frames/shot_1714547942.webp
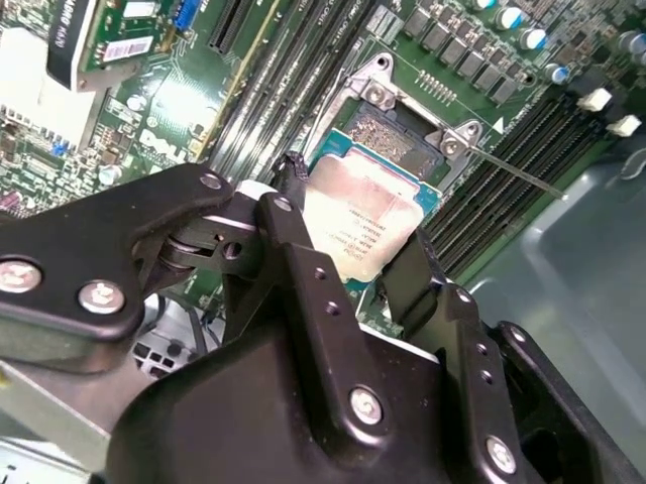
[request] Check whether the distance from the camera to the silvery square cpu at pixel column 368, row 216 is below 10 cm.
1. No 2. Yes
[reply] 1. No
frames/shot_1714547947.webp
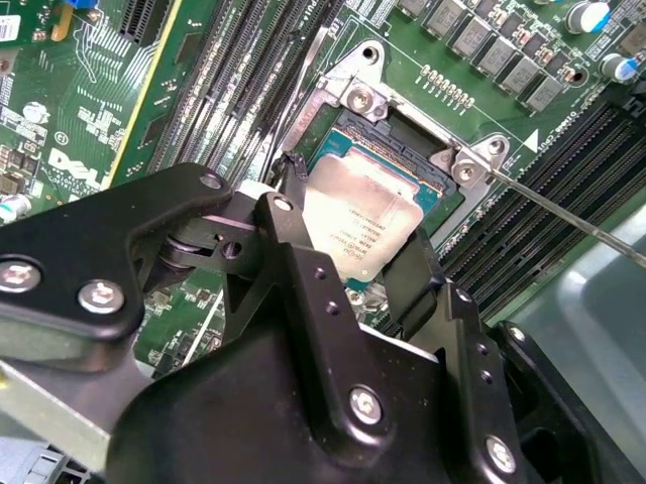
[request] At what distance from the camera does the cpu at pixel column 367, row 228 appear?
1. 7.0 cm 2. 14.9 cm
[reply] 2. 14.9 cm
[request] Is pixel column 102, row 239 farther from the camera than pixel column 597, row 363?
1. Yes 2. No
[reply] 2. No
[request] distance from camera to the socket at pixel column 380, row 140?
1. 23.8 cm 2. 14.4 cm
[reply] 2. 14.4 cm
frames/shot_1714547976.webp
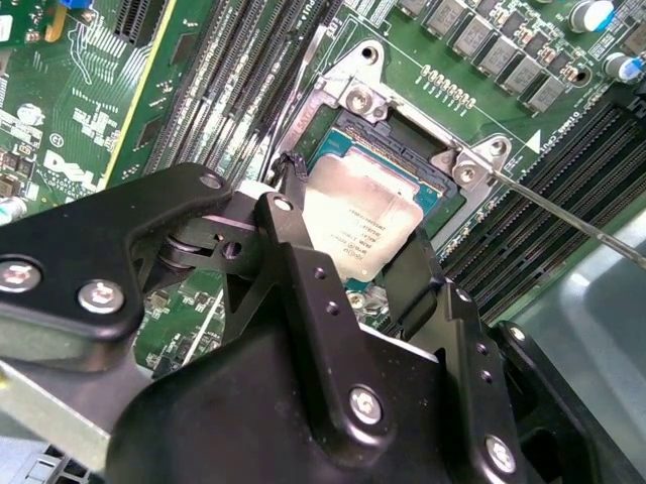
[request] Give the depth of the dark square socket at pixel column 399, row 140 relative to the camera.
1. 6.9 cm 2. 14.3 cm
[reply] 2. 14.3 cm
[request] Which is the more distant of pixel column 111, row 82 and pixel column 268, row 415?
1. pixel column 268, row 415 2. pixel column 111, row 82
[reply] 2. pixel column 111, row 82
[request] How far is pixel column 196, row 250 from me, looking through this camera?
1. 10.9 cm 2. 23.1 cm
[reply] 1. 10.9 cm
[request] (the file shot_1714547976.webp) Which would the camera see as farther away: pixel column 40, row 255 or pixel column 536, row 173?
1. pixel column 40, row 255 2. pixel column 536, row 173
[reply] 2. pixel column 536, row 173
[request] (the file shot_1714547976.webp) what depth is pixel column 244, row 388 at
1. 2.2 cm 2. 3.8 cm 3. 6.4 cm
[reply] 3. 6.4 cm
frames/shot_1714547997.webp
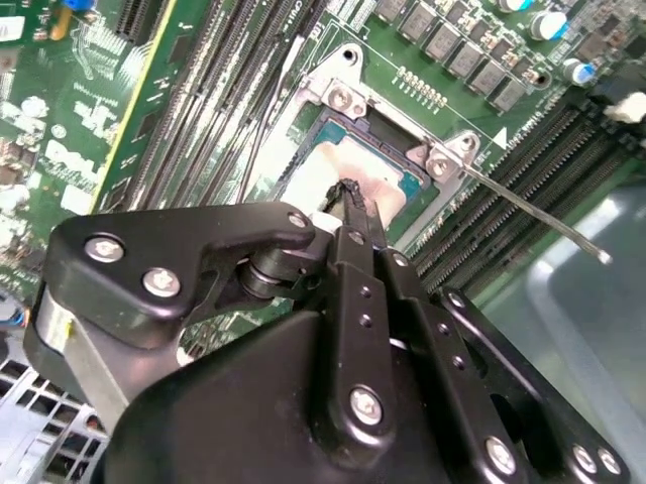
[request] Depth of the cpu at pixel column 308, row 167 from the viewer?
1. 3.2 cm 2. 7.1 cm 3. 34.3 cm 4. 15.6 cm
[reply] 4. 15.6 cm
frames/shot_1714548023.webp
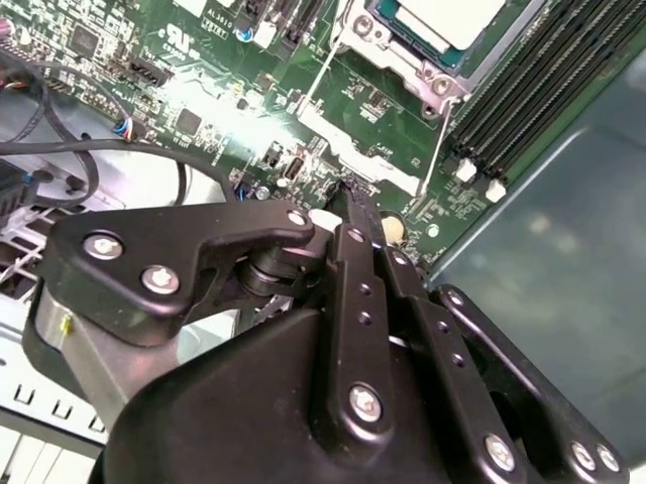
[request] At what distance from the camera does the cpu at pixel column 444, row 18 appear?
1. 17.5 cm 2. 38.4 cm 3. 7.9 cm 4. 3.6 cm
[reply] 1. 17.5 cm
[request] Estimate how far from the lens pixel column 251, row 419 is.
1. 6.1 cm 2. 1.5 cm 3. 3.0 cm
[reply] 1. 6.1 cm
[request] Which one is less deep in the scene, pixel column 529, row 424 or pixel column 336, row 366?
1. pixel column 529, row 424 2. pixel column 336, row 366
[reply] 2. pixel column 336, row 366
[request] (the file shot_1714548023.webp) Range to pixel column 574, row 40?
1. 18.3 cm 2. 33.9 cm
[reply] 1. 18.3 cm
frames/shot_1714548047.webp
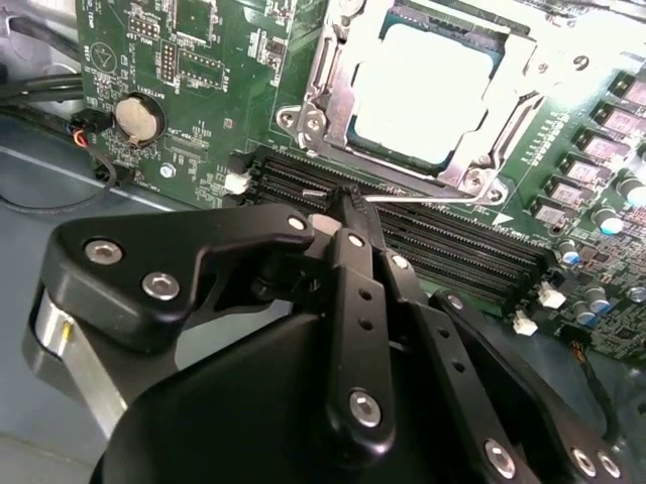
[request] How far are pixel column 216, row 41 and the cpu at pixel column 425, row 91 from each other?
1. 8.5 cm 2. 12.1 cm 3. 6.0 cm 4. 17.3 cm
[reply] 1. 8.5 cm
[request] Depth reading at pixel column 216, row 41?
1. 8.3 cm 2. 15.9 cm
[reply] 2. 15.9 cm
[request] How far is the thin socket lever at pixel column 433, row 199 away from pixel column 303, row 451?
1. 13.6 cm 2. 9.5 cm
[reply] 1. 13.6 cm
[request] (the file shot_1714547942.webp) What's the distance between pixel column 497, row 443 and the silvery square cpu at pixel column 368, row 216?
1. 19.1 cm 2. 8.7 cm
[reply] 2. 8.7 cm
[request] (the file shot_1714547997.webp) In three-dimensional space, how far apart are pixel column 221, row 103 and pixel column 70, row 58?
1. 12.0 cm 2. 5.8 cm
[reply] 2. 5.8 cm
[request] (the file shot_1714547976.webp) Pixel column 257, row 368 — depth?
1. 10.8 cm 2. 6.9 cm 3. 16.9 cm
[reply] 2. 6.9 cm
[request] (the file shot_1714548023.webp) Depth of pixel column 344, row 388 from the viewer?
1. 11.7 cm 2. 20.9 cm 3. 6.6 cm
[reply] 3. 6.6 cm
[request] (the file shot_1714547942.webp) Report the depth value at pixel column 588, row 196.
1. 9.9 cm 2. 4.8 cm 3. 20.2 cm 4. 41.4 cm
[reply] 3. 20.2 cm
